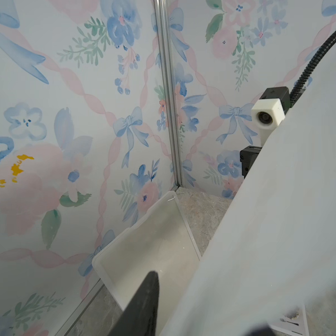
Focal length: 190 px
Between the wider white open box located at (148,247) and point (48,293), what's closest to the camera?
wider white open box located at (148,247)

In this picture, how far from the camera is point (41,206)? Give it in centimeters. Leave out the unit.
47.0

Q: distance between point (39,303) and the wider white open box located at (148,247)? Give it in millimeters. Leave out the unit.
311

